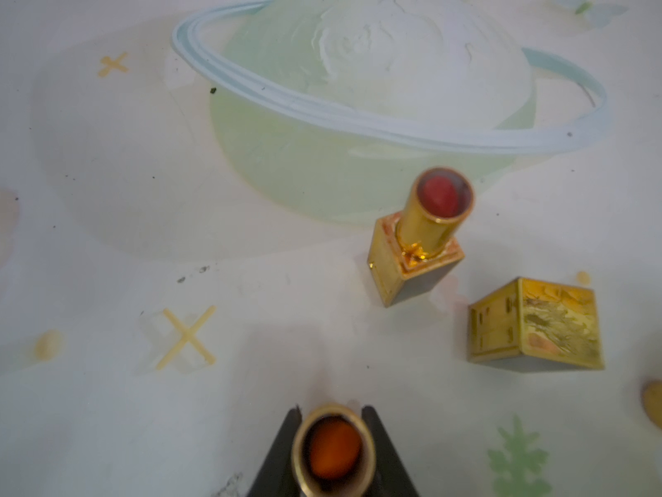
[INFO] camera-to-spot at pixel column 372, row 342 distance: 11.8 cm.
[INFO] depth reading for the spot at pixel column 177, row 300: 12.8 cm.
[INFO] depth to the spot at pixel column 636, row 331: 11.6 cm.
[INFO] range to the spot at pixel column 159, row 282: 13.2 cm.
